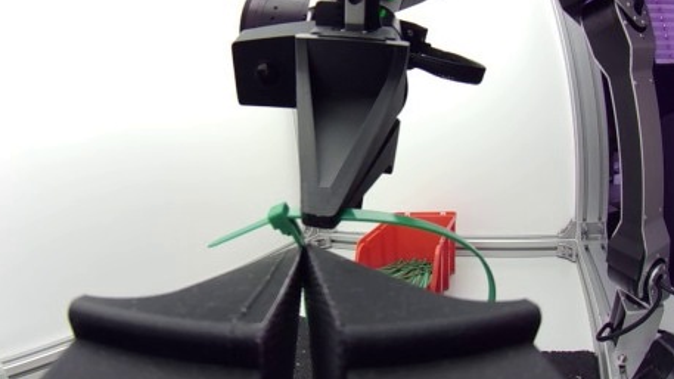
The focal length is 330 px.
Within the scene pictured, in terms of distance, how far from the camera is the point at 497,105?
676mm

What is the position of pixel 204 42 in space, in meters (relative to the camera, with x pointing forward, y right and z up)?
(0.651, -0.293, 0.328)

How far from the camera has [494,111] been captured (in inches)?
26.84

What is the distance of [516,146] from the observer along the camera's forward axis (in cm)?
67.1

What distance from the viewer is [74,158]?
1.393 ft

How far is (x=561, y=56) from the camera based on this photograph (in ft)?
1.883

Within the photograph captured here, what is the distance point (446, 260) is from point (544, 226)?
29.9 centimetres

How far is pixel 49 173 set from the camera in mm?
386

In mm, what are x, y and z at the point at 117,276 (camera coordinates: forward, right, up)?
(491, -386, -166)

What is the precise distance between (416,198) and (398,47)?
2.341 ft

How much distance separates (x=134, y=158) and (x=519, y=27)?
847 millimetres

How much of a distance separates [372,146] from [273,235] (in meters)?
0.773

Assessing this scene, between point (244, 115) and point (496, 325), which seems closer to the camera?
point (496, 325)

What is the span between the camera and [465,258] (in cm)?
72.5

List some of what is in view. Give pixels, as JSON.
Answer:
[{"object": "tie", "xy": [278, 218]}]

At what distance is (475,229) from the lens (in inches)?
29.66

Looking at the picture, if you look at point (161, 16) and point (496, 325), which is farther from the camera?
point (161, 16)

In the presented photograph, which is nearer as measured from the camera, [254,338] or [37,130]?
[254,338]
